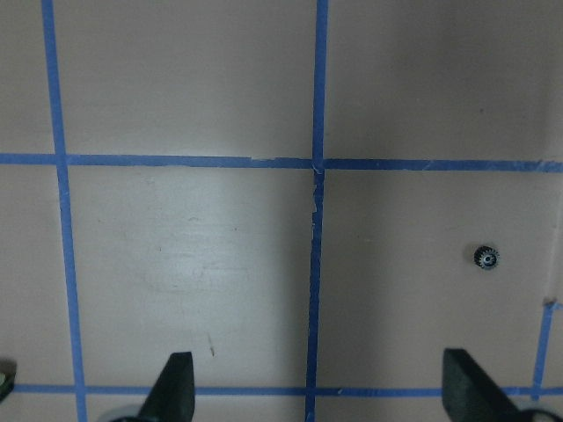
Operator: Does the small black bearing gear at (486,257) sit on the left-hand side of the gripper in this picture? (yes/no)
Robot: no
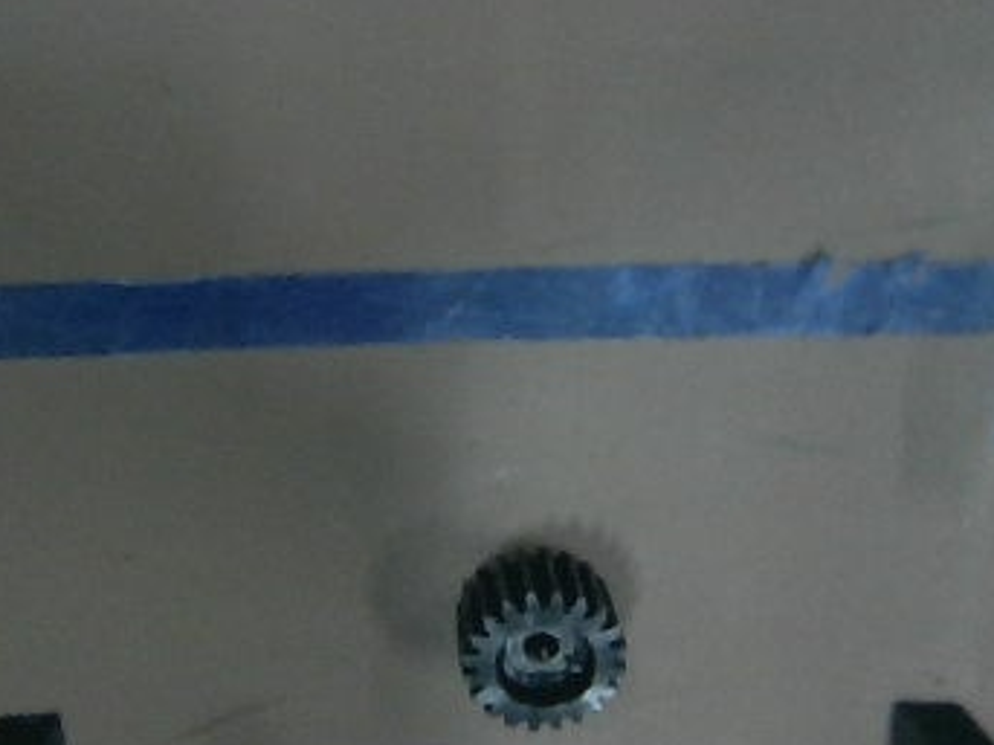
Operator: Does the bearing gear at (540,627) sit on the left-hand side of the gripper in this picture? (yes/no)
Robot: no
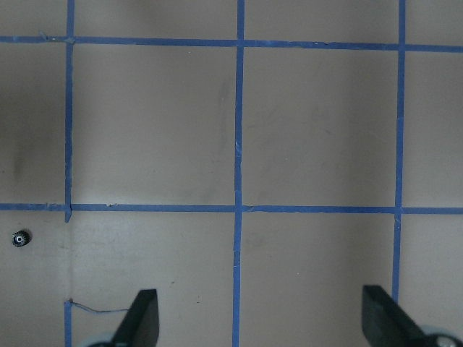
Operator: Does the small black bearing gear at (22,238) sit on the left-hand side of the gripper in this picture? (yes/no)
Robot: yes
